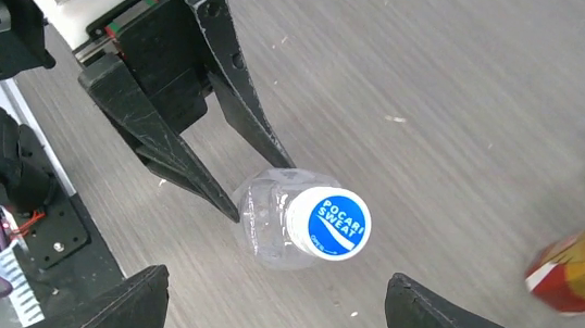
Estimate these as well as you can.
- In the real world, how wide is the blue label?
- About 24 millimetres.
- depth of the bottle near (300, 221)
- About 175 millimetres.
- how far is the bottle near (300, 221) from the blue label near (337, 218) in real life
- About 15 millimetres.
